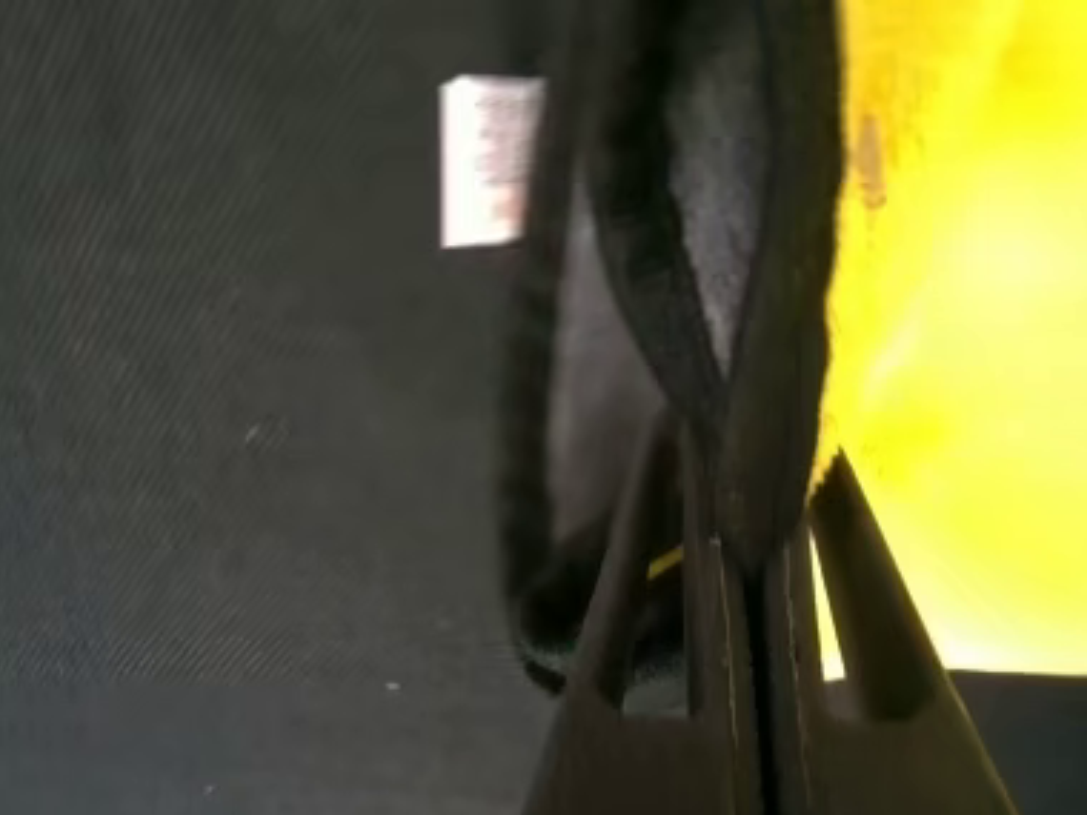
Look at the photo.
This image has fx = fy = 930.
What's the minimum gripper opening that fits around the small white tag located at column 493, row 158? 1.6 cm
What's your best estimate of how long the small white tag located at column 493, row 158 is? 2.8 cm
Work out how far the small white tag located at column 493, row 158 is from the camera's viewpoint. 16.2 cm
